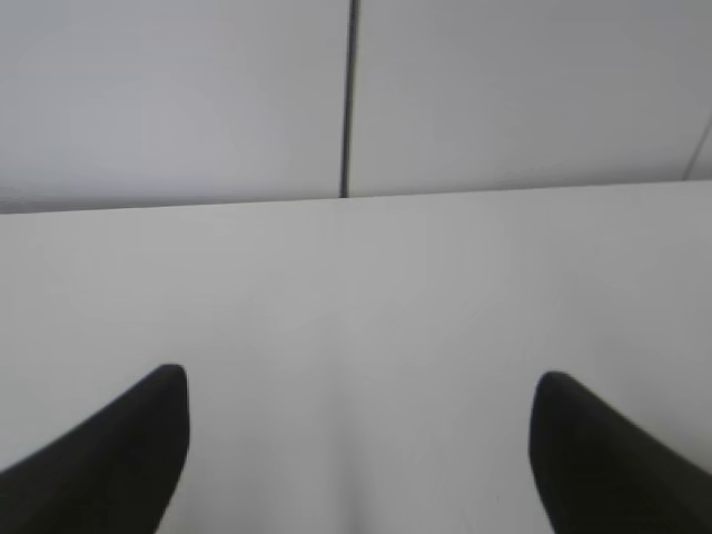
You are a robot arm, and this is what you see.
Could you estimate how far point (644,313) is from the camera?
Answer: Around 43.9 cm.
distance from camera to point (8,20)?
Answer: 44.2 cm.
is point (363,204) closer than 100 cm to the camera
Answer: Yes.
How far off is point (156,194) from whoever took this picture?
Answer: Point (156,194) sits about 55.9 cm away.
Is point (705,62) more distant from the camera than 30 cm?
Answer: Yes.
